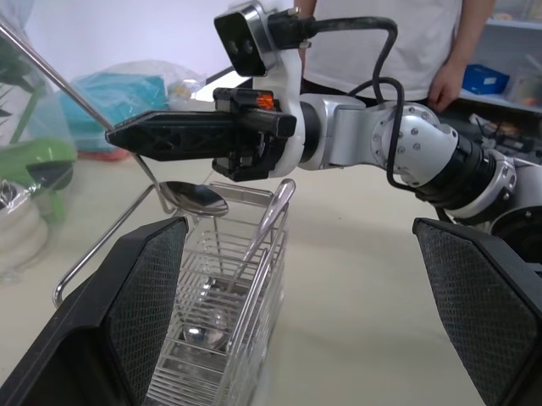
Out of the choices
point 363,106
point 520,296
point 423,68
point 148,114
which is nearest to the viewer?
point 520,296

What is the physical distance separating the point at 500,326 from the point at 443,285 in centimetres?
2.3

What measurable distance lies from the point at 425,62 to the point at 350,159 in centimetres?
75.2

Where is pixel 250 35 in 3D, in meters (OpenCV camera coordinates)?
(-0.012, -0.101, 0.196)

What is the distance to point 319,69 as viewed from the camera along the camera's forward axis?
3.037 ft

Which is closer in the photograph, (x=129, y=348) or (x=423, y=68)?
(x=129, y=348)

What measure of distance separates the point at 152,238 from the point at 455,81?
990 mm

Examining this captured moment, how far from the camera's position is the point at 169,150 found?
0.649 ft

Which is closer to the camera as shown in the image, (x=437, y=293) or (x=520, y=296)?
(x=520, y=296)

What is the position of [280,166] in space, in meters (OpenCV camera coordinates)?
(0.007, -0.028, 0.236)

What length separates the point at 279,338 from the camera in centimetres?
32.2

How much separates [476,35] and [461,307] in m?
0.996

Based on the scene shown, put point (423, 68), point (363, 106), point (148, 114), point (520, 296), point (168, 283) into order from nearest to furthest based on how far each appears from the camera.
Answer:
point (520, 296)
point (168, 283)
point (148, 114)
point (363, 106)
point (423, 68)

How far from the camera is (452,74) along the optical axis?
85.8 centimetres

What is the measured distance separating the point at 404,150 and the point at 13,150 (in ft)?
1.454

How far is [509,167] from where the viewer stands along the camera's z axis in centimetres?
26.1

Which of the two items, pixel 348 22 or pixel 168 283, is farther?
pixel 348 22

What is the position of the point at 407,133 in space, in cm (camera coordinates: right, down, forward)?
(10.3, -5.5, 25.0)

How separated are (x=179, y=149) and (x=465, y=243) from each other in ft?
0.539

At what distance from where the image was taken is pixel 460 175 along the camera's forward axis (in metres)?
0.257

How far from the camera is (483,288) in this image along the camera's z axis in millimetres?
70

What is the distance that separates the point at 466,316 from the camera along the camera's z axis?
0.250 ft

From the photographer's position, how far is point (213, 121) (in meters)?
0.205
